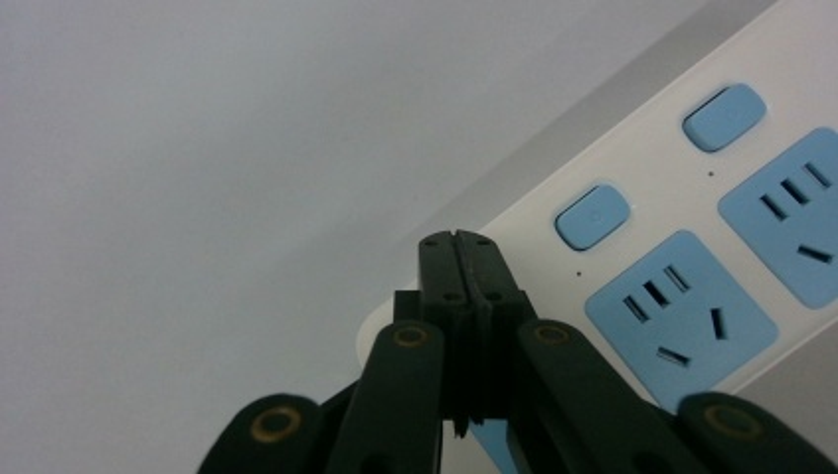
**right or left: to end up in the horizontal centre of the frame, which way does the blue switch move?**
Left.

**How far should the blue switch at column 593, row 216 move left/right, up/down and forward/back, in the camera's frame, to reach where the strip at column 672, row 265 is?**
Right 19 mm, then down 13 mm, then back 3 mm.

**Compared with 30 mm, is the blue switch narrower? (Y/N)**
Y.

